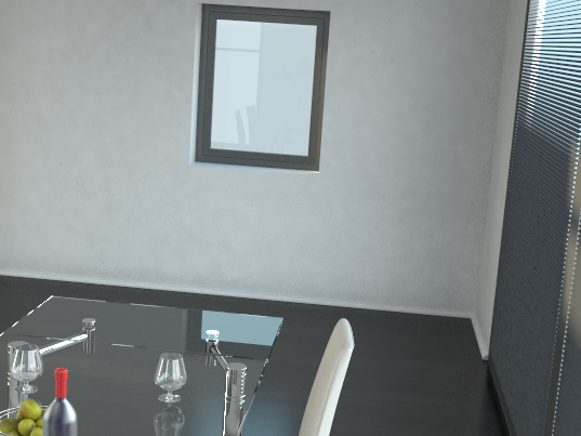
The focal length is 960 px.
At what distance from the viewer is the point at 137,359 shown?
3.17m

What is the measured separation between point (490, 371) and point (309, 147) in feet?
6.84

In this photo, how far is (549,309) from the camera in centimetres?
391

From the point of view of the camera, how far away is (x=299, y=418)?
15.3 feet

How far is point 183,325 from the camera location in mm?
3578

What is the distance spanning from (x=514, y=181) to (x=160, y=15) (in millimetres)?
2701

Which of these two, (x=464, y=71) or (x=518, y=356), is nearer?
(x=518, y=356)

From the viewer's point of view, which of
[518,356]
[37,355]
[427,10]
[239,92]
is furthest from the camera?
[239,92]

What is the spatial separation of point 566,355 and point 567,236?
477mm

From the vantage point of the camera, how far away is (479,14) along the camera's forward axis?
20.5 ft

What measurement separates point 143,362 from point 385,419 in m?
1.92

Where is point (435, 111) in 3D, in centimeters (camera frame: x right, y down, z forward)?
(96, -71, 640)

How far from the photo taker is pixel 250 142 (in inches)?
267

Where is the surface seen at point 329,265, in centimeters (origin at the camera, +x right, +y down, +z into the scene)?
(27, 33, 666)

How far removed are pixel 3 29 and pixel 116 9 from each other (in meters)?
0.81

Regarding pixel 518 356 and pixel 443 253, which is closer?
pixel 518 356

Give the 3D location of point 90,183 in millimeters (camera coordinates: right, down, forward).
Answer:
(-1407, -243, 6729)

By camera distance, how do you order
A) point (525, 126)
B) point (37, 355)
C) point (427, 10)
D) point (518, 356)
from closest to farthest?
1. point (37, 355)
2. point (518, 356)
3. point (525, 126)
4. point (427, 10)

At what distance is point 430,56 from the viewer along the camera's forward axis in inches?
250

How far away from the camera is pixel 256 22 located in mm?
6626

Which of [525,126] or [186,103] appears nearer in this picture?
[525,126]

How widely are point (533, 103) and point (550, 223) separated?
91 cm

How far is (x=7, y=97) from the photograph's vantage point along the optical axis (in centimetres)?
668
